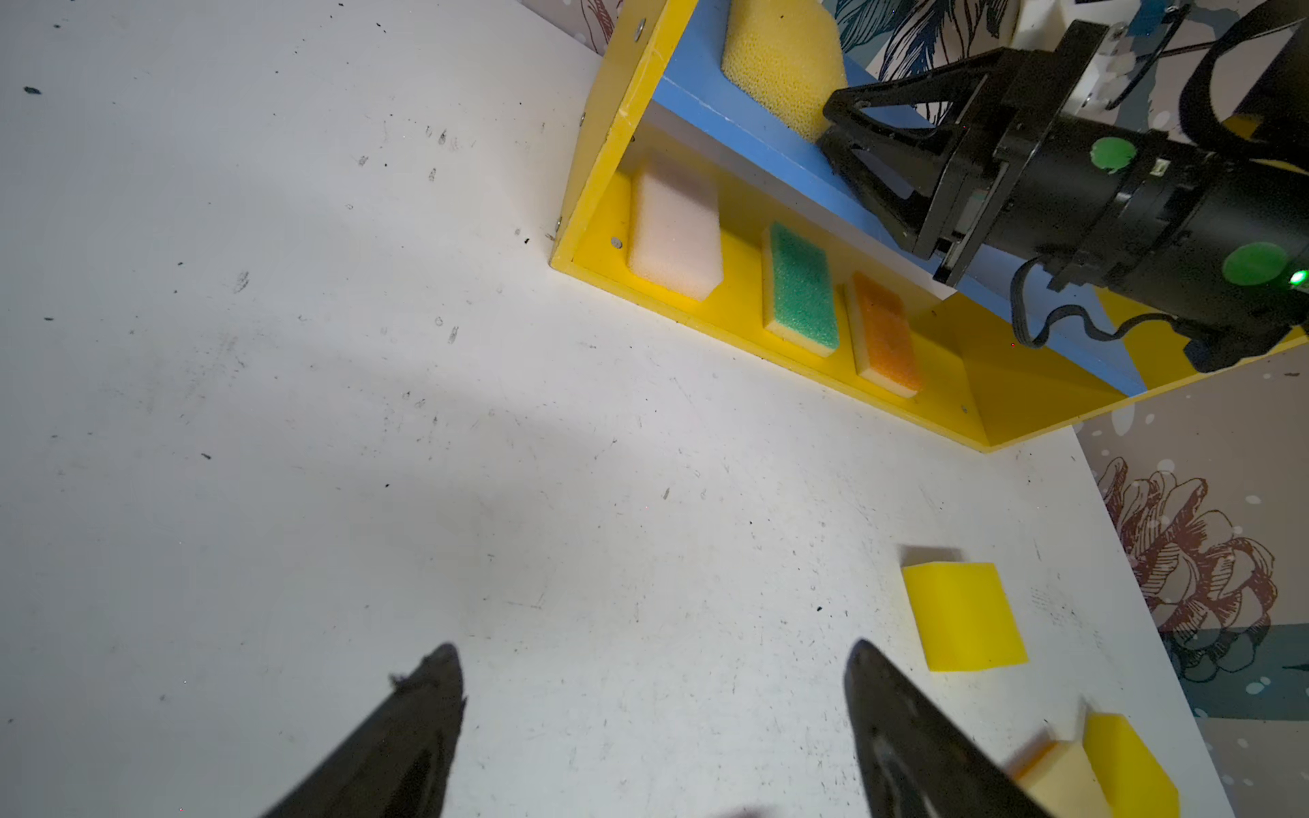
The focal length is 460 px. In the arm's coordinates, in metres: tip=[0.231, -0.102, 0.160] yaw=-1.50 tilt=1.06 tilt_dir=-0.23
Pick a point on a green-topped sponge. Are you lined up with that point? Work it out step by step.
Green-topped sponge: pixel (798, 282)
Going straight down, the gripper lands at: (487, 673)
Gap right in the picture ≈ 0.215 m
Gap up in the picture ≈ 0.288 m
Picture right, in the arm's axes = (cos(yaw), sin(yaw)) = (cos(-1.50), sin(-1.50)) = (0.071, -0.997)
Picture up, in the arm's axes = (-sin(yaw), cos(yaw)) = (0.997, 0.071)
Move = gap right × picture right + gap up × picture up = 0.215 × (0.071, -0.997) + 0.288 × (0.997, 0.071) = (0.302, -0.194) m
Target = tip + move = (0.231, -0.102) + (0.302, -0.194) = (0.533, -0.296) m
Distance to move = √(0.302² + (-0.194)²) = 0.359 m
Lined up (within 0.02 m)? 0.359 ≥ 0.02, so no
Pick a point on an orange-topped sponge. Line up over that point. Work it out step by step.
Orange-topped sponge: pixel (879, 325)
Going straight down, the gripper lands at: (487, 673)
Gap right in the picture ≈ 0.322 m
Gap up in the picture ≈ 0.280 m
Picture right, in the arm's axes = (cos(yaw), sin(yaw)) = (cos(-1.50), sin(-1.50)) = (0.071, -0.997)
Picture up, in the arm's axes = (-sin(yaw), cos(yaw)) = (0.997, 0.071)
Move = gap right × picture right + gap up × picture up = 0.322 × (0.071, -0.997) + 0.280 × (0.997, 0.071) = (0.302, -0.301) m
Target = tip + move = (0.231, -0.102) + (0.302, -0.301) = (0.533, -0.403) m
Distance to move = √(0.302² + (-0.301)²) = 0.426 m
Already lined up (within 0.02 m)? 0.426 ≥ 0.02, so no
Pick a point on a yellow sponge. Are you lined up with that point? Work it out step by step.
Yellow sponge: pixel (784, 63)
Going straight down, the gripper lands at: (487, 673)
Gap right in the picture ≈ 0.072 m
Gap up in the picture ≈ 0.259 m
Picture right, in the arm's axes = (cos(yaw), sin(yaw)) = (cos(-1.50), sin(-1.50)) = (0.071, -0.997)
Picture up, in the arm's axes = (-sin(yaw), cos(yaw)) = (0.997, 0.071)
Move = gap right × picture right + gap up × picture up = 0.072 × (0.071, -0.997) + 0.259 × (0.997, 0.071) = (0.263, -0.053) m
Target = tip + move = (0.231, -0.102) + (0.263, -0.053) = (0.494, -0.155) m
Distance to move = √(0.263² + (-0.053)²) = 0.268 m
Lined up (within 0.02 m)? 0.268 ≥ 0.02, so no
